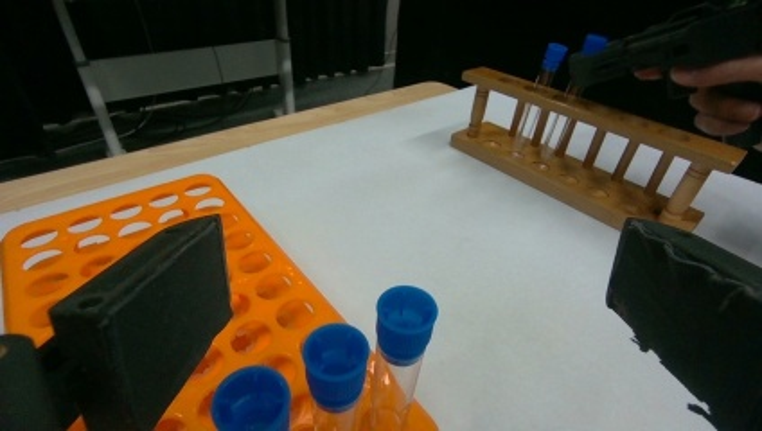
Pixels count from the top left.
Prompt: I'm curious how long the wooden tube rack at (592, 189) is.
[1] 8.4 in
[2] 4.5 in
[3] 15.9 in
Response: [1] 8.4 in

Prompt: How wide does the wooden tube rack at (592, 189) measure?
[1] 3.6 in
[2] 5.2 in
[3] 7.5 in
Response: [1] 3.6 in

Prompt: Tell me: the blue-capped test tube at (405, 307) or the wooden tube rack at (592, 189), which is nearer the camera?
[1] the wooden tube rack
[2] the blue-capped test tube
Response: [2] the blue-capped test tube

